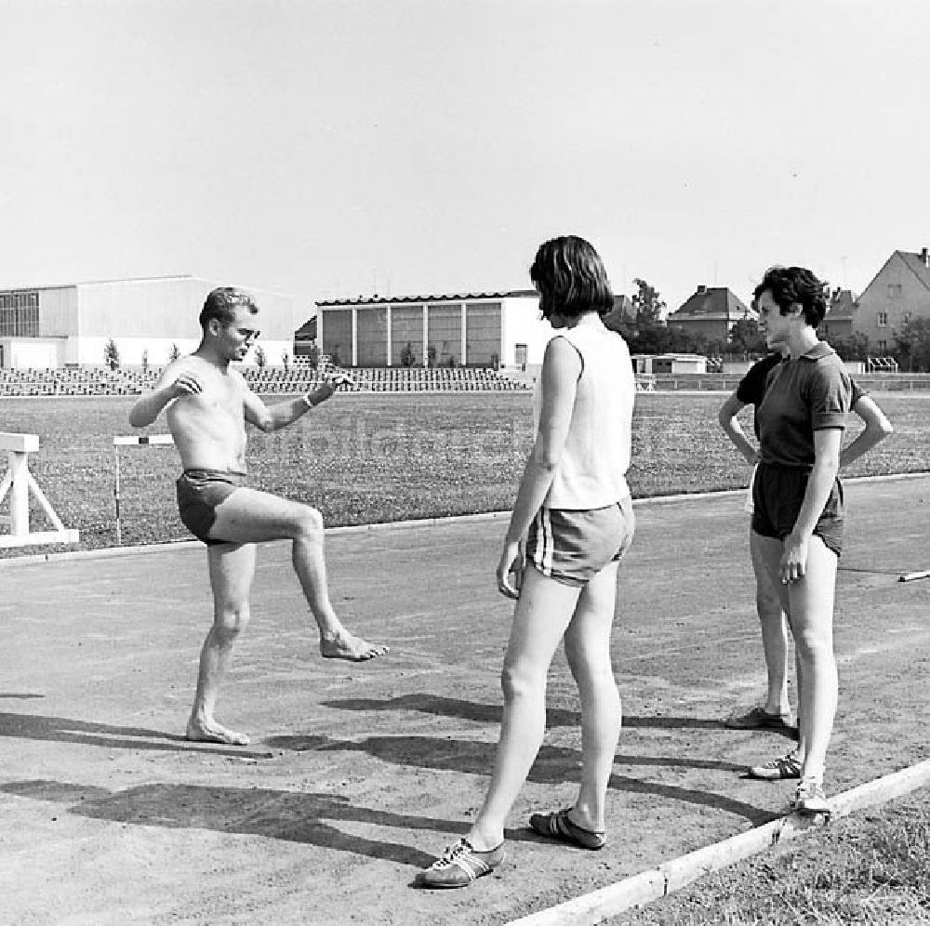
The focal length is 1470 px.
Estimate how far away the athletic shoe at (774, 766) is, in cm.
582.4
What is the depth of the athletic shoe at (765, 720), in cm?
669.5
